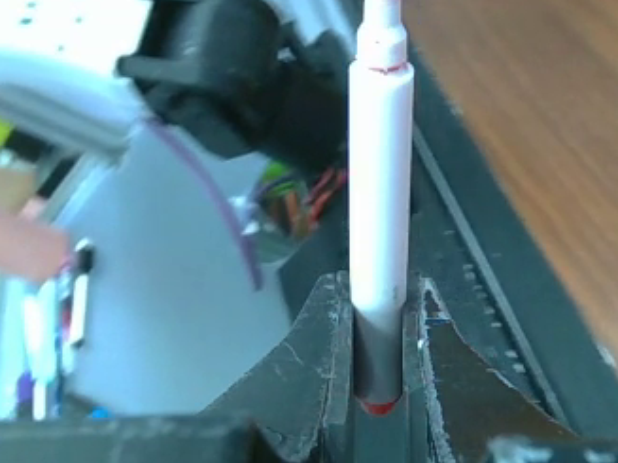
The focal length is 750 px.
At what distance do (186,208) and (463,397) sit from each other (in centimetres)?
57.2

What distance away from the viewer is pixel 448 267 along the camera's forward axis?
1.289ft

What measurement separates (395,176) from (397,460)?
28.9 centimetres

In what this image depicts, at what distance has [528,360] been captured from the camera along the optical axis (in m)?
0.339

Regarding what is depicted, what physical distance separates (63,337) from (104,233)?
0.349 ft

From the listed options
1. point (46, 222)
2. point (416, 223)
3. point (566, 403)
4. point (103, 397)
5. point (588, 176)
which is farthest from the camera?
point (46, 222)

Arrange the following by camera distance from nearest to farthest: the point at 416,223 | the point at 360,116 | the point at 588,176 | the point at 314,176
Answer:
the point at 360,116
the point at 588,176
the point at 416,223
the point at 314,176

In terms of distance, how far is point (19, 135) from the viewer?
110.0 cm

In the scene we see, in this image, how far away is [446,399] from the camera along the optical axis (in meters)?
0.086

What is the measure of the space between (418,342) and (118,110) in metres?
0.726

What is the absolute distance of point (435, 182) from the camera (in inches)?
16.83

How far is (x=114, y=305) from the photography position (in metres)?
0.686

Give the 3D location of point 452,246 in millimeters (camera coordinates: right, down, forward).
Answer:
(78, 8, 396)

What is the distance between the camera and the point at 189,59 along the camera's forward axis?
397mm

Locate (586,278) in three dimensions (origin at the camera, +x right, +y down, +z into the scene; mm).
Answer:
(127, 22, 329)

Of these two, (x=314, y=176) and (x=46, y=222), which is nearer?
(x=314, y=176)

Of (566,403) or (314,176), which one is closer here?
(566,403)

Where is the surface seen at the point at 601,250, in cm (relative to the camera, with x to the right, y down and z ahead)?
(13.3, 0.9, 32.7)

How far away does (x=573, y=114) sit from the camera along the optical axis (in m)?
0.363

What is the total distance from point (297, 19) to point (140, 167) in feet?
0.758

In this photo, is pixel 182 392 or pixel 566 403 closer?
pixel 566 403

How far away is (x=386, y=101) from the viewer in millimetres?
101

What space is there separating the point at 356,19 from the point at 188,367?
28.4 cm
